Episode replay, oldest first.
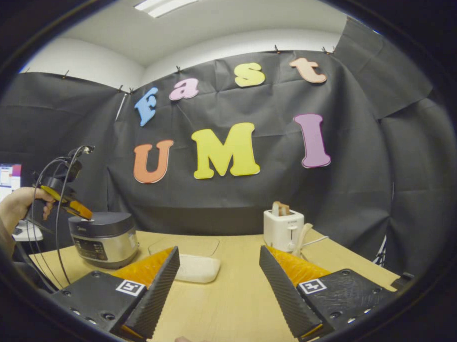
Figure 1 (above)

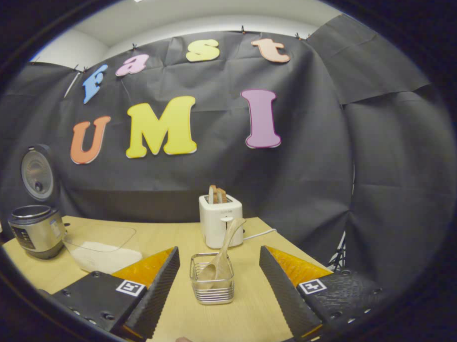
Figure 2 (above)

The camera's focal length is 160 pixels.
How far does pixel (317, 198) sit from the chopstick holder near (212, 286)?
65.4 centimetres

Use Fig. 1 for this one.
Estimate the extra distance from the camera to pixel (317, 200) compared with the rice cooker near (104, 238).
38.6 centimetres

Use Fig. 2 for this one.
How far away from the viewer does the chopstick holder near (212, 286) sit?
20.1 centimetres

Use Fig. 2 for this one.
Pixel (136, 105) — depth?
68.1 centimetres

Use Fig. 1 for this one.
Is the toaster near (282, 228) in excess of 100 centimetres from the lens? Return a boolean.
false

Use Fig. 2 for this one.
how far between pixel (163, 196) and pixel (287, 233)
60.9 centimetres

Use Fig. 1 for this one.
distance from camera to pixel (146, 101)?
105.4 centimetres

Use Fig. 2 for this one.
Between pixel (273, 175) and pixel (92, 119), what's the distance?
105.1 centimetres

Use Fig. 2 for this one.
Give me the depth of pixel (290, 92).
66.7 centimetres

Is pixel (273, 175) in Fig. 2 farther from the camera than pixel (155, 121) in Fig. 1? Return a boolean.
false

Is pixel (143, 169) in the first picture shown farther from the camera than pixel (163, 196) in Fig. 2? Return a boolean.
true

